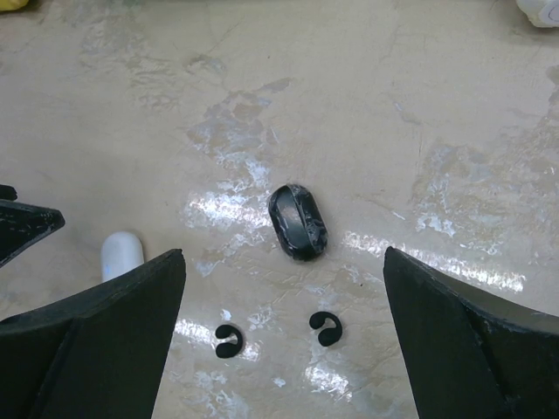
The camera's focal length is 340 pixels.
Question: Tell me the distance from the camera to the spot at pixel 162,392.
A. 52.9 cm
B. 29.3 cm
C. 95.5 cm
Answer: B.

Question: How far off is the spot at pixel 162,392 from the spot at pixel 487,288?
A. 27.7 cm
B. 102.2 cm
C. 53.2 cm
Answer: A.

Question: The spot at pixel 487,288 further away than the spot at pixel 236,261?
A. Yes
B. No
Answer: B.

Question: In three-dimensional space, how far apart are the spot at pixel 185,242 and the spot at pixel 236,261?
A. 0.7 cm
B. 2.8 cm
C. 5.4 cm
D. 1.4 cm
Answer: C.

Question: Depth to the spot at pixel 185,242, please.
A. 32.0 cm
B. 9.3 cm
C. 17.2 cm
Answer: A.

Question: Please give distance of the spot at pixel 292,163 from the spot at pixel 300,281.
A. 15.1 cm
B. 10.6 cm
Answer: B.

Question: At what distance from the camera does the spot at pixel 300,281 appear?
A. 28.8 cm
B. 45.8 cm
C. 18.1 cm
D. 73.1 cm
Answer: A.

